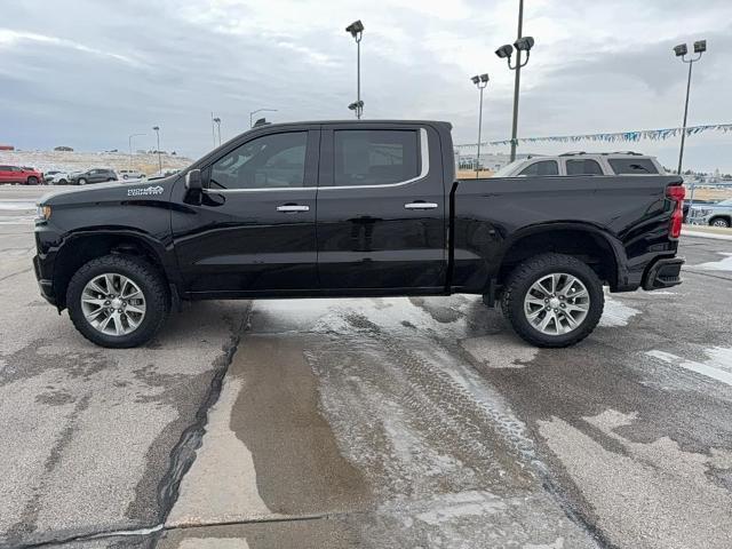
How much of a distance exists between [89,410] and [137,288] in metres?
1.39

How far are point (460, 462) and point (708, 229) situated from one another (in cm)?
1606

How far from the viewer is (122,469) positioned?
2.96 meters

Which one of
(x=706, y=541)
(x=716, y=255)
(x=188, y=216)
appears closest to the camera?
(x=706, y=541)

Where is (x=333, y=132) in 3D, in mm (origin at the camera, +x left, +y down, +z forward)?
(285, -1245, 4781)

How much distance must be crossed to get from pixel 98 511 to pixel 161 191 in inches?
111

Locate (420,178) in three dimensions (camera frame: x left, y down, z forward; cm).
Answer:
(-47, -82, 471)

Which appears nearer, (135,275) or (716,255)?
(135,275)

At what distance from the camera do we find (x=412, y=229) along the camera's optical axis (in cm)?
468

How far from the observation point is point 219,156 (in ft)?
15.4

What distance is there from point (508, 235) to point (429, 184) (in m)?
0.82

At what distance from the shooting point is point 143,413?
11.9 ft

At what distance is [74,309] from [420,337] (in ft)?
10.2

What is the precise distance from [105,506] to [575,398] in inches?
120

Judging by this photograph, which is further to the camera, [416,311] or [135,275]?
[416,311]

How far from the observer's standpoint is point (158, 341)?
5.16 metres

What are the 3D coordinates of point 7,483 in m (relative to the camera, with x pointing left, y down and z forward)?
(1.85, 1.08, 2.82)

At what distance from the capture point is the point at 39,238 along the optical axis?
4742mm

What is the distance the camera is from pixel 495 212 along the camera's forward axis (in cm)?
473

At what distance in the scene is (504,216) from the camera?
473 centimetres

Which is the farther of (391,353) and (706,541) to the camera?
(391,353)

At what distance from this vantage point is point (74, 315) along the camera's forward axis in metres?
4.79

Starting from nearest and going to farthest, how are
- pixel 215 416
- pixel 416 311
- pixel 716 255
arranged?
pixel 215 416 < pixel 416 311 < pixel 716 255
